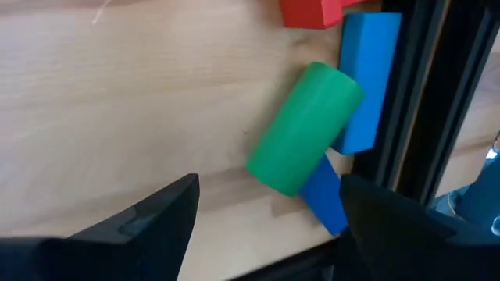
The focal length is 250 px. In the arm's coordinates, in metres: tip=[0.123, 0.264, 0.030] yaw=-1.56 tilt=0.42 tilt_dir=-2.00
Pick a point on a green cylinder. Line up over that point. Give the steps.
Green cylinder: at (304, 128)
Going straight down, the gripper lands at: (253, 155)
Gap right in the picture ≈ 0.022 m
Gap up in the picture ≈ 0.016 m
Picture right, in the arm's axes = (cos(yaw), sin(yaw)) = (cos(-1.56), sin(-1.56)) = (0.011, -1.000)
Picture up, in the arm's axes = (-sin(yaw), cos(yaw)) = (1.000, 0.011)
Move = gap right × picture right + gap up × picture up = 0.022 × (0.011, -1.000) + 0.016 × (1.000, 0.011) = (0.016, -0.022) m
Target = tip + move = (0.123, 0.264) + (0.016, -0.022) = (0.139, 0.242) m
Length of the move = √(0.016² + (-0.022)²) = 0.027 m
Lined up to begin with (within 0.02 m)? 0.027 ≥ 0.02, so no
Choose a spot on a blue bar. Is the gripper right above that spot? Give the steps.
Blue bar: at (367, 79)
Going straight down, the gripper lands at: (253, 155)
Gap right in the picture ≈ 0.066 m
Gap up in the picture ≈ 0.031 m
Picture right, in the arm's axes = (cos(yaw), sin(yaw)) = (cos(-1.56), sin(-1.56)) = (0.011, -1.000)
Picture up, in the arm's axes = (-sin(yaw), cos(yaw)) = (1.000, 0.011)
Move = gap right × picture right + gap up × picture up = 0.066 × (0.011, -1.000) + 0.031 × (1.000, 0.011) = (0.032, -0.066) m
Target = tip + move = (0.123, 0.264) + (0.032, -0.066) = (0.155, 0.198) m
Length of the move = √(0.032² + (-0.066)²) = 0.073 m
Lined up (within 0.02 m)? 0.073 ≥ 0.02, so no
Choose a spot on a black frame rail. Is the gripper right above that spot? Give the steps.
Black frame rail: at (424, 102)
Going straight down, the gripper lands at: (253, 155)
Gap right in the picture ≈ 0.129 m
Gap up in the picture ≈ 0.007 m
Picture right, in the arm's axes = (cos(yaw), sin(yaw)) = (cos(-1.56), sin(-1.56)) = (0.011, -1.000)
Picture up, in the arm's axes = (-sin(yaw), cos(yaw)) = (1.000, 0.011)
Move = gap right × picture right + gap up × picture up = 0.129 × (0.011, -1.000) + 0.007 × (1.000, 0.011) = (0.008, -0.129) m
Target = tip + move = (0.123, 0.264) + (0.008, -0.129) = (0.131, 0.135) m
Length of the move = √(0.008² + (-0.129)²) = 0.129 m
Lined up (within 0.02 m)? 0.129 ≥ 0.02, so no
